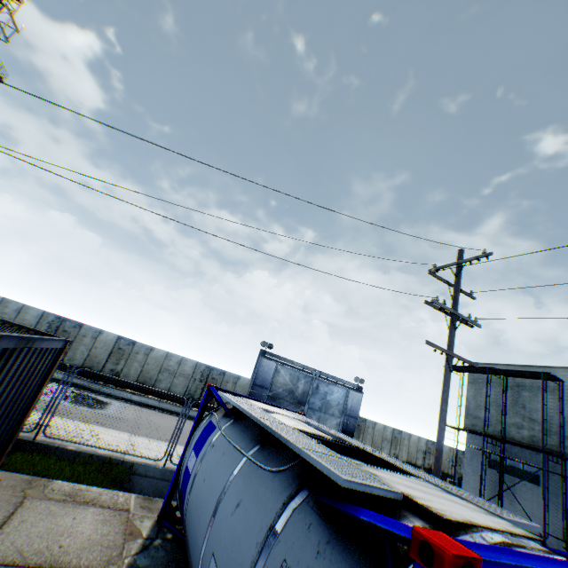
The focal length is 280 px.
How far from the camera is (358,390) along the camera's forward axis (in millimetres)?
28375

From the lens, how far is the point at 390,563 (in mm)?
1659

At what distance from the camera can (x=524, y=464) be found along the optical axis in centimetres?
1784

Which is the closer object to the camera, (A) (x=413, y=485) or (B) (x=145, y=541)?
(A) (x=413, y=485)

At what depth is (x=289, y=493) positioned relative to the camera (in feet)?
9.95

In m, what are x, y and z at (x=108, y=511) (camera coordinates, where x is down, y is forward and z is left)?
(4.89, 6.10, 3.77)

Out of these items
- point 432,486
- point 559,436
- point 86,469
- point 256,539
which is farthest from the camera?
point 559,436

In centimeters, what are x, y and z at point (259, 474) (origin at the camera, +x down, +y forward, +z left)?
(244, 364, 31)

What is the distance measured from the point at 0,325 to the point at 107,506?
4536 millimetres

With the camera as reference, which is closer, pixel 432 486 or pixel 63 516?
pixel 432 486

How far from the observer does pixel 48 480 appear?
6488mm

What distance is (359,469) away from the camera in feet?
9.36

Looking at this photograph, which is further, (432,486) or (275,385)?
(275,385)

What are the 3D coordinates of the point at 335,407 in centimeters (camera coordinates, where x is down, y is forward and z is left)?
(1181, 2709, -487)

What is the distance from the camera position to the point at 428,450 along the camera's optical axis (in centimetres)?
3088

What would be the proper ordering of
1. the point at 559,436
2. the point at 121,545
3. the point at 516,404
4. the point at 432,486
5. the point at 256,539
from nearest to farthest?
1. the point at 256,539
2. the point at 432,486
3. the point at 121,545
4. the point at 559,436
5. the point at 516,404

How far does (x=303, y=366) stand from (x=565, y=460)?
17822 millimetres

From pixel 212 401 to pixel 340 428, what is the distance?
1254 centimetres

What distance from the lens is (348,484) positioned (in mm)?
2266

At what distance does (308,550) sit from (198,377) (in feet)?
73.0

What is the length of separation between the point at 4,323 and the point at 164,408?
1470 centimetres

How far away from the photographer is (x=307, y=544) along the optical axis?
241cm

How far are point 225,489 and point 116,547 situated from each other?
124 inches
